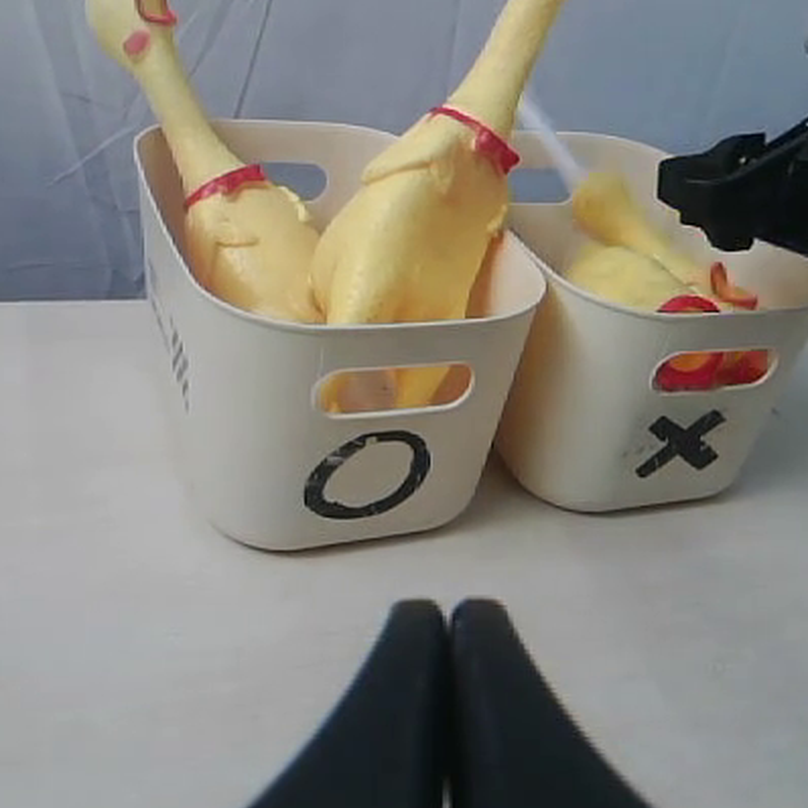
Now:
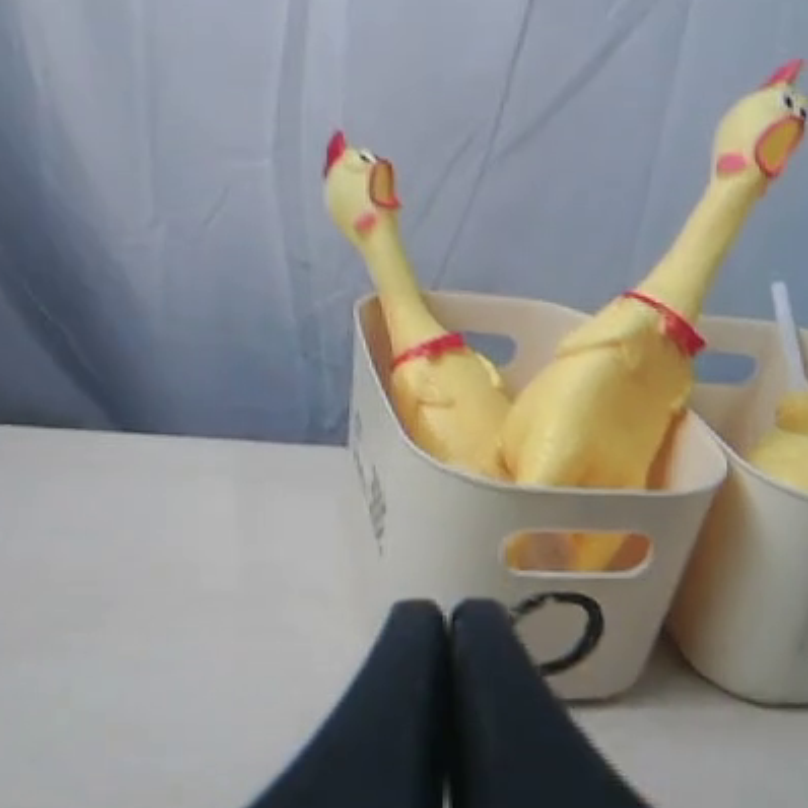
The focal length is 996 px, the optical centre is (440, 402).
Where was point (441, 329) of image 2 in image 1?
[237, 161]
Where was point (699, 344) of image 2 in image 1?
[513, 159]
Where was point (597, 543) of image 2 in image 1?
[418, 377]
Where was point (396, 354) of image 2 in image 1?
[188, 192]
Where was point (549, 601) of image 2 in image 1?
[370, 442]
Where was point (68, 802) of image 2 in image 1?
out of view
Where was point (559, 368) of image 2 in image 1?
[364, 195]
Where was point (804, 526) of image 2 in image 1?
[624, 340]
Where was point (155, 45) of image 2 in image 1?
out of view
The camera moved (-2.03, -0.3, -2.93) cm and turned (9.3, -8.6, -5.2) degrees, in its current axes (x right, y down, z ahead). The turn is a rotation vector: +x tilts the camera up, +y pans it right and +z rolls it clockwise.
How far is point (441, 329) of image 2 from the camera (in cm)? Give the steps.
In image 1: (237, 161)
Lens distortion: small
Without the rotation = (237, 161) rotated by (-9.3, 8.6, 5.2) degrees = (407, 320)
Shift in x = 407 - 441 = -34 px
Pixels from centre = 407 - 440 = -33 px
Depth = (focal length × move right - pixels from centre × move ahead) / shift = (996 × (-2.03) - (-33) × (-2.93)) / (-34) = (-2021.88 - 96.69) / (-34) = -2118.57 / (-34) = 62.3 cm
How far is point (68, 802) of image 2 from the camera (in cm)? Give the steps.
In image 1: out of view, so can't triangulate
Estimated depth ≈ 44.6 cm
